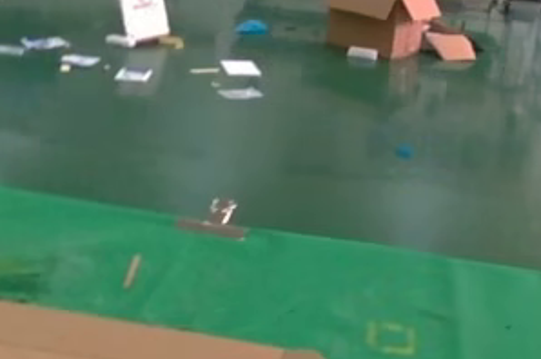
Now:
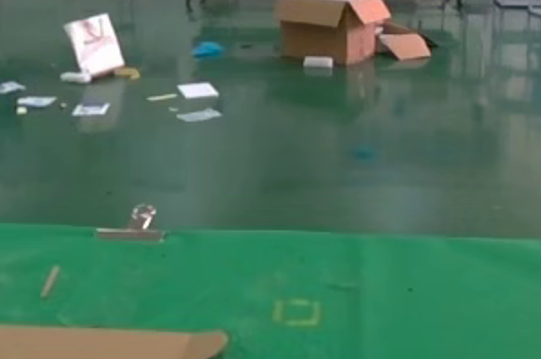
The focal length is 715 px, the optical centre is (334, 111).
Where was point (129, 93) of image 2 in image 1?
[171, 62]
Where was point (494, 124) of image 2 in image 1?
[526, 134]
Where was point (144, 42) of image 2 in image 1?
[186, 11]
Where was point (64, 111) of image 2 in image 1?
[107, 73]
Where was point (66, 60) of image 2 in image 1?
[111, 22]
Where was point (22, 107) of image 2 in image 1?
[66, 65]
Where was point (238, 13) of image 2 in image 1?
out of view
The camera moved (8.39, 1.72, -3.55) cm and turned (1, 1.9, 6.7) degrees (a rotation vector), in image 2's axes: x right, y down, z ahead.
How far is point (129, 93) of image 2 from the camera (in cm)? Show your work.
Same point in image 1: (171, 62)
Lens distortion: small
Without the rotation = (171, 62) rotated by (-1, -1.9, -6.7) degrees = (142, 95)
Disparity in x = 142 - 129 = 13 px
Pixels from centre = 142 - 334 = -192 px
Depth = (focal length * move right - pixels from centre * move ahead) / disparity = (715 * 8.39 - (-192) * (-3.55)) / 13 = (5998.85 - 681.6) / 13 = 5317.25 / 13 = 409.0 cm
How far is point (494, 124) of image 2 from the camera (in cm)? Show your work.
Same point in image 1: (526, 134)
Lens distortion: small
Without the rotation = (526, 134) rotated by (-1, -1.9, -6.7) degrees = (503, 125)
Disparity in x = 503 - 494 = 9 px, too small to triangulate
Estimated depth: about 379.7 cm
